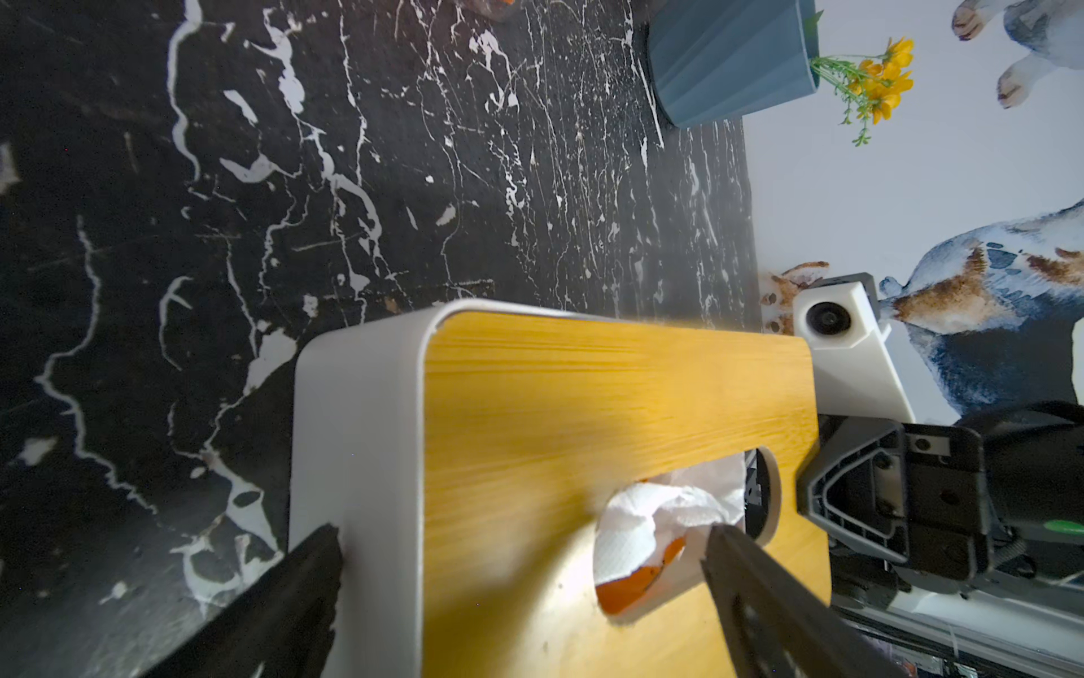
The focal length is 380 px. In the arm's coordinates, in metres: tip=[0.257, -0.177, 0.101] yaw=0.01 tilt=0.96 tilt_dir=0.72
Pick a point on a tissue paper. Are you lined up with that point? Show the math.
Tissue paper: pixel (656, 515)
Where the gripper would land if it went straight down: (530, 545)
Error right in the image ≈ 0.048 m
Error up in the image ≈ -0.002 m
Image right, in the arm's axes = (cos(yaw), sin(yaw)) = (cos(0.01), sin(0.01)) = (1.000, 0.010)
Image up, in the arm's axes = (-sin(yaw), cos(yaw)) = (-0.010, 1.000)
Move = error right × image right + error up × image up = 0.048 × (1.000, 0.010) + (-0.002) × (-0.010, 1.000) = (0.048, -0.002) m
Goal = tip + move = (0.257, -0.177) + (0.048, -0.002) = (0.305, -0.179) m
Length of the move = √(0.048² + (-0.002)²) = 0.048 m
Lined up (within 0.02 m)? 0.048 ≥ 0.02, so no
